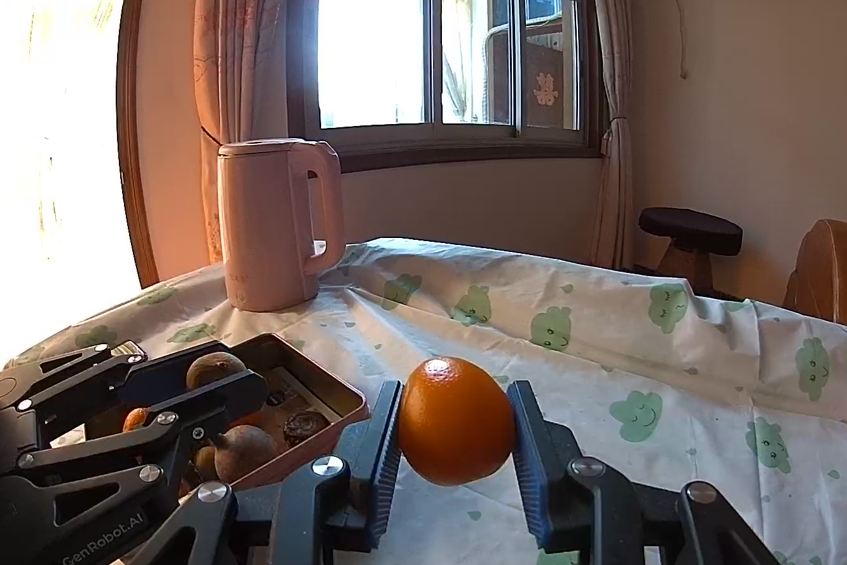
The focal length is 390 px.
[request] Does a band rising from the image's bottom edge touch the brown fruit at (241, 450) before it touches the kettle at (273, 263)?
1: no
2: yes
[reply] 2
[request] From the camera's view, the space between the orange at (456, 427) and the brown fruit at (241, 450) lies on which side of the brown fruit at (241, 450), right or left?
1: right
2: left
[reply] 1
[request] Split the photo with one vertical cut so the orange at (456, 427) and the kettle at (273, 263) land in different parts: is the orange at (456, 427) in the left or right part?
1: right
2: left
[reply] 1
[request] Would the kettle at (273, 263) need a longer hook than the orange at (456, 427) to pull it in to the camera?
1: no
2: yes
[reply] 2
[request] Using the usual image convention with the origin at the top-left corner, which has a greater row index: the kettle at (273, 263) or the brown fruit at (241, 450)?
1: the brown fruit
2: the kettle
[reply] 1
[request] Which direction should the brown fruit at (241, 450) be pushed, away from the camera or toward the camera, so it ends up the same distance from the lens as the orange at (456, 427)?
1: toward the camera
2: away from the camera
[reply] 1
